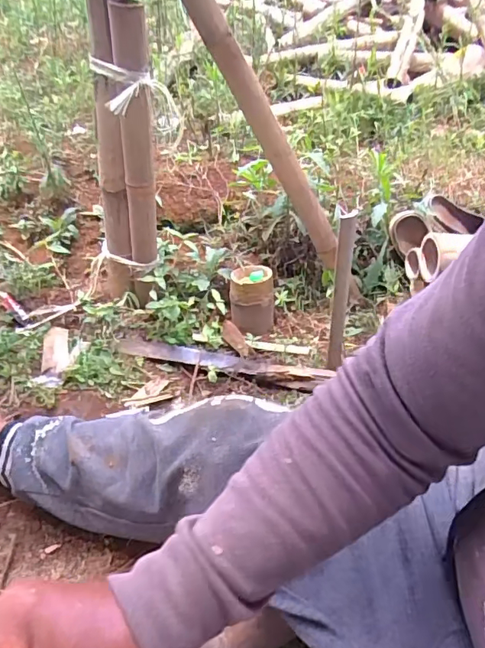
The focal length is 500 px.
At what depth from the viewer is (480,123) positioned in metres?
1.681

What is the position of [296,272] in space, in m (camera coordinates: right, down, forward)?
(0.127, -0.120, 1.149)

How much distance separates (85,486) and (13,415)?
306 mm

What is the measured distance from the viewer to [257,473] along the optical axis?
324mm

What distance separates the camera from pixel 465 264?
0.268 m

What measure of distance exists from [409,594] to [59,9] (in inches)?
98.01

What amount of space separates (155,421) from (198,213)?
710 mm

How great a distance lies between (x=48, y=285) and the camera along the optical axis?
1.122 meters

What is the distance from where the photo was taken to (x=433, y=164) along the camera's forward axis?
135.3cm

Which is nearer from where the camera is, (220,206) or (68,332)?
(68,332)

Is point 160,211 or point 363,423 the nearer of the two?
point 363,423

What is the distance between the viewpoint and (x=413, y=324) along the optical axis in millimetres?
304

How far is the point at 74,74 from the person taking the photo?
156.5 cm

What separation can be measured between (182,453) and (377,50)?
1.765m

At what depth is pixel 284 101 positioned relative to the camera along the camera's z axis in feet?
5.522

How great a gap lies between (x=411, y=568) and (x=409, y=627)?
4.0cm

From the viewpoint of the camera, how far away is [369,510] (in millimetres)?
319

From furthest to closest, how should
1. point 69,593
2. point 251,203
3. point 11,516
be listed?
point 251,203, point 11,516, point 69,593

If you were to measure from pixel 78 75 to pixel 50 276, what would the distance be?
32.23 inches

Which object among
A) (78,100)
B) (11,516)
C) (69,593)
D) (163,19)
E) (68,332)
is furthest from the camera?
(163,19)

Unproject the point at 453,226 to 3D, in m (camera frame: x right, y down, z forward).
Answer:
(0.473, -0.218, 1.094)

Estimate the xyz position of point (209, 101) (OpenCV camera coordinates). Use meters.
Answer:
(-0.105, -0.716, 1.569)

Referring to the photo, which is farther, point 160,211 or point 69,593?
point 160,211
